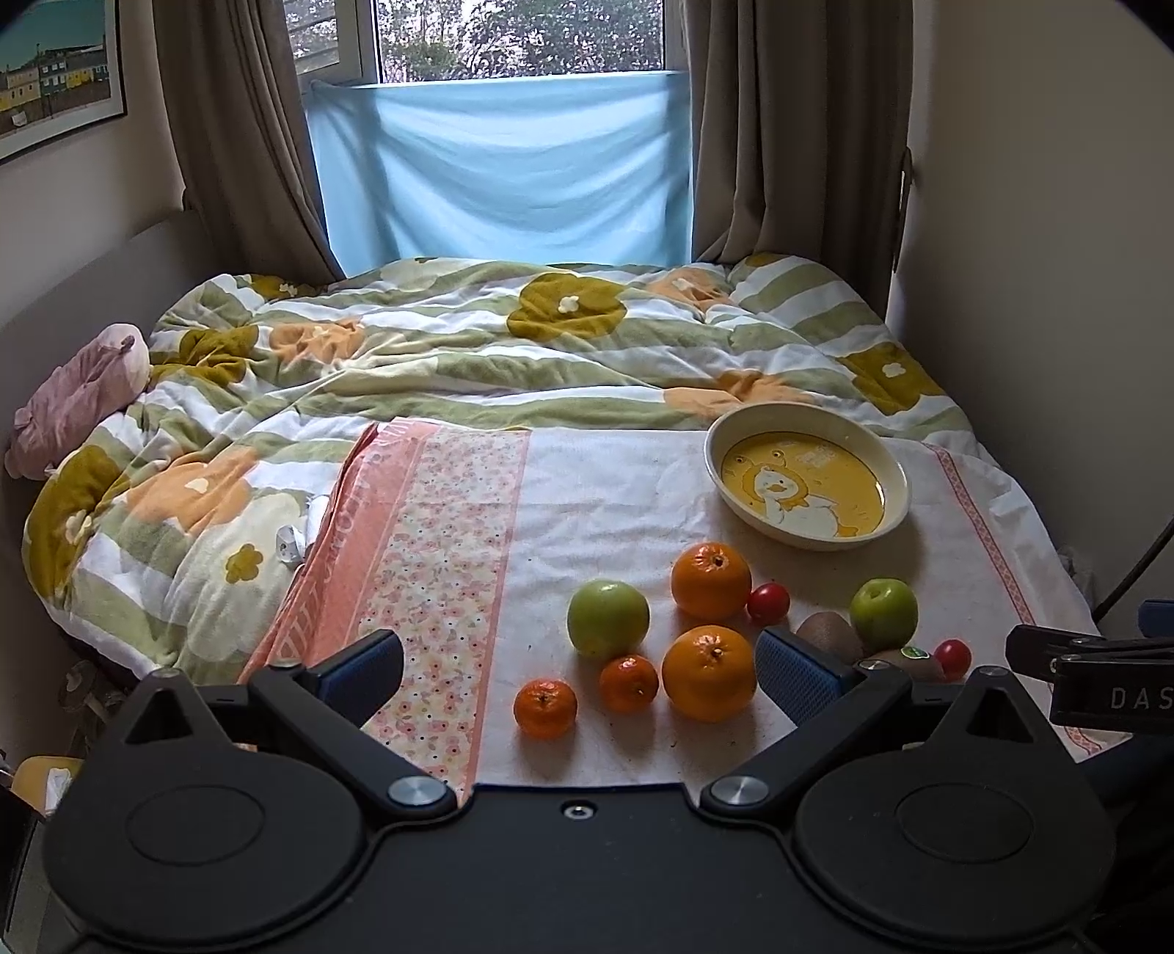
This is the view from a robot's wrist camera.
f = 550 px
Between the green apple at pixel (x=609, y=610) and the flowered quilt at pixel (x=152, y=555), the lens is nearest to the green apple.
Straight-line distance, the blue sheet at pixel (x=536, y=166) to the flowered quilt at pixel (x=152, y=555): 55.7 in.
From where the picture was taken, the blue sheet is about 54.8 in away.
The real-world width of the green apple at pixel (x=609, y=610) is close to 2.1 in.
